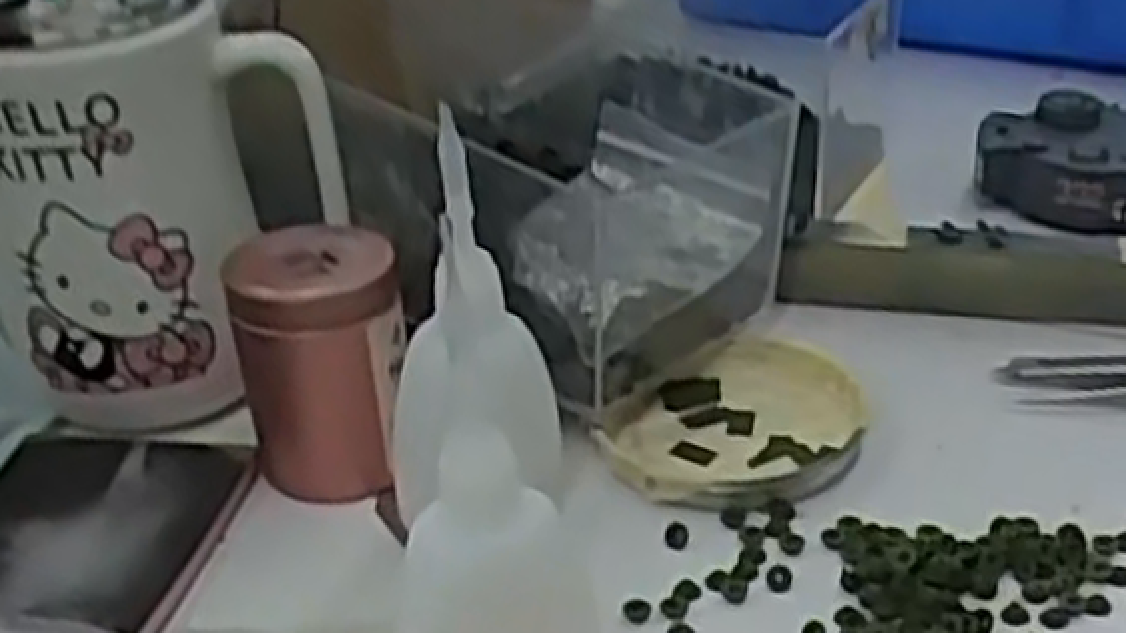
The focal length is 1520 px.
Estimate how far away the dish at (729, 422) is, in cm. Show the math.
Opposite edges: (593, 431), (866, 431)
Real size ≈ 8.0 cm
Apparent size = 866 - 593 = 273 px
Depth = focal length · real size / apparent size = 1520 · 8.0 / 273 = 44.5 cm
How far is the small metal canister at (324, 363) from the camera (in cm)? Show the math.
Opposite edges: (303, 225), (342, 503)
Real size ≈ 7.7 cm
Apparent size = √((342 - 303)² + (503 - 225)²) = 281 px
Depth = focal length · real size / apparent size = 1520 · 7.7 / 281 = 41.7 cm
